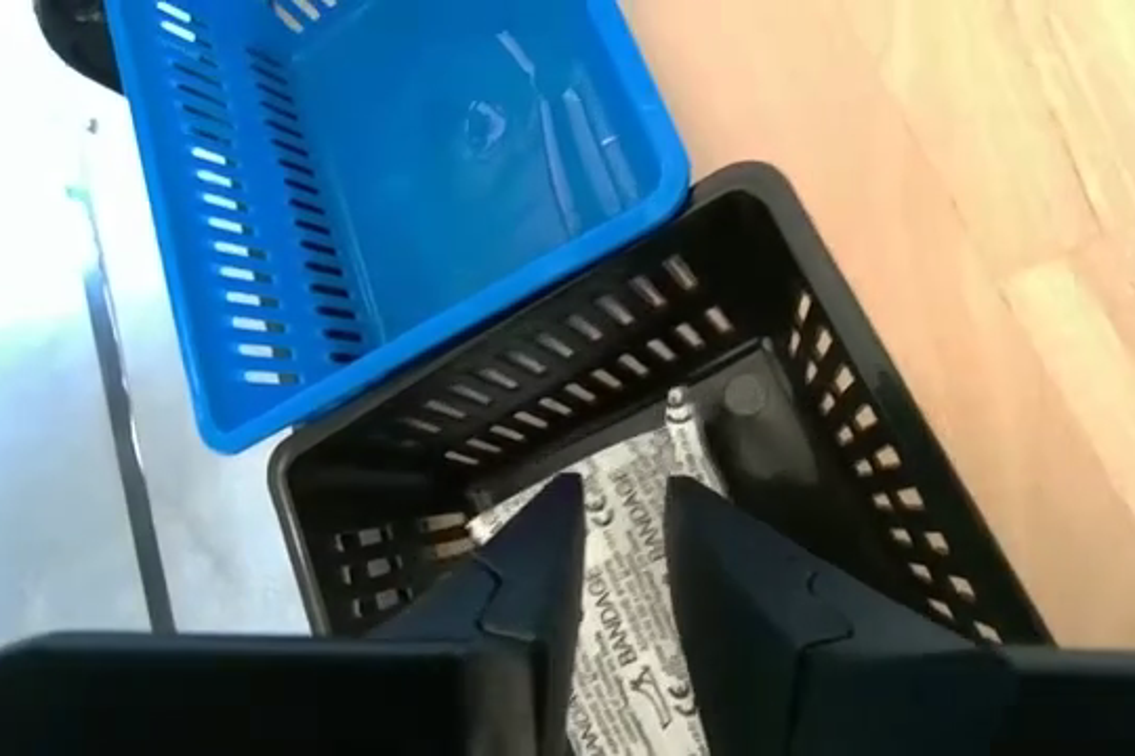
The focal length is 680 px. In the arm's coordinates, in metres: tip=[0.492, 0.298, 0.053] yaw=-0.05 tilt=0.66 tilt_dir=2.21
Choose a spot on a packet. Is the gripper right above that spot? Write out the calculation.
Packet: at (633, 568)
Where the gripper would land: (700, 498)
Offset right in the picture ≈ -0.015 m
Offset up in the picture ≈ -0.015 m
Picture right, in the arm's axes = (cos(yaw), sin(yaw)) = (cos(-0.05), sin(-0.05)) = (0.999, -0.050)
Picture up, in the arm's axes = (-sin(yaw), cos(yaw)) = (0.050, 0.999)
Move = offset right × picture right + offset up × picture up = -0.015 × (0.999, -0.050) + (-0.015) × (0.050, 0.999) = (-0.016, -0.014) m
Goal = tip + move = (0.492, 0.298) + (-0.016, -0.014) = (0.476, 0.284) m
Length of the move = √((-0.016)² + (-0.014)²) = 0.021 m
Lined up (within 0.02 m)? 0.021 ≥ 0.02, so no
